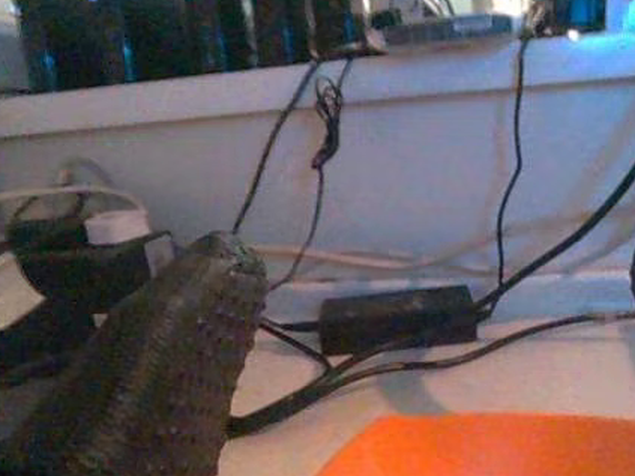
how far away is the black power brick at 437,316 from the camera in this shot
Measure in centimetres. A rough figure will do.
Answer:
51 cm
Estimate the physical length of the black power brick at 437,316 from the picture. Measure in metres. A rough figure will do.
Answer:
0.13 m
